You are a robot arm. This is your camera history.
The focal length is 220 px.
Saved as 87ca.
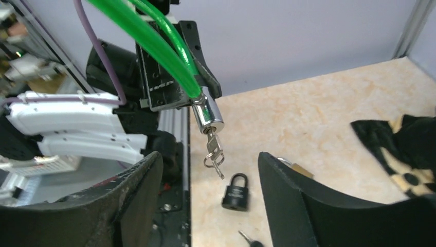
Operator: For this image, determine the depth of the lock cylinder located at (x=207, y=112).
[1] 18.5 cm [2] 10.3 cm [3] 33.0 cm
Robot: 1
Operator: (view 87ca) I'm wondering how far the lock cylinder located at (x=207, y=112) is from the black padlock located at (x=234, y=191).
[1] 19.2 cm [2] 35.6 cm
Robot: 2
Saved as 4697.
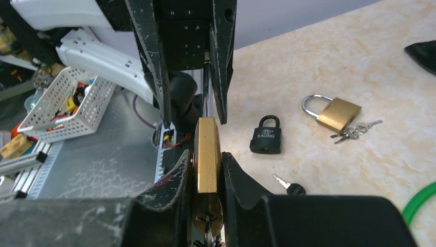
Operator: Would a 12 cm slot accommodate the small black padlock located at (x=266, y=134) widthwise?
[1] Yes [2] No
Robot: 1
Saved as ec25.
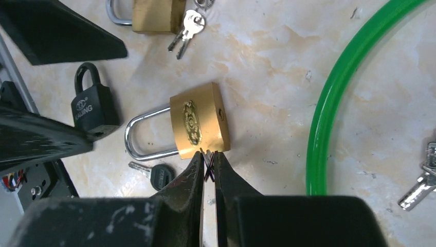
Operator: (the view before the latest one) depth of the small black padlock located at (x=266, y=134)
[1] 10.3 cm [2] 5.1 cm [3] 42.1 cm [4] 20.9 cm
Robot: 3
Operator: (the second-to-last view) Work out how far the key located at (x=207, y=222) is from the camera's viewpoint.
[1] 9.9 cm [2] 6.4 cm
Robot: 1
